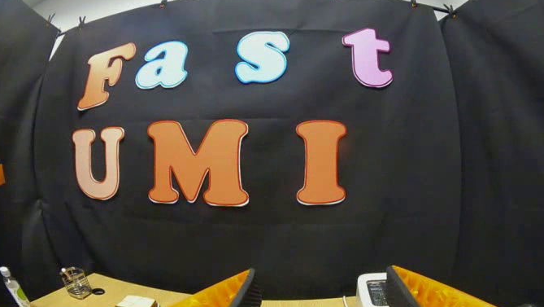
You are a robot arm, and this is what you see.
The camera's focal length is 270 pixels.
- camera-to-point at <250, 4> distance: 89.6 cm
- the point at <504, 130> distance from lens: 58.2 cm
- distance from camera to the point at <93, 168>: 80.3 cm
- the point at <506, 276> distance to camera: 45.7 cm
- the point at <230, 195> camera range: 79.2 cm
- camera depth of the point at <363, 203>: 78.6 cm
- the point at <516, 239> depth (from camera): 46.6 cm
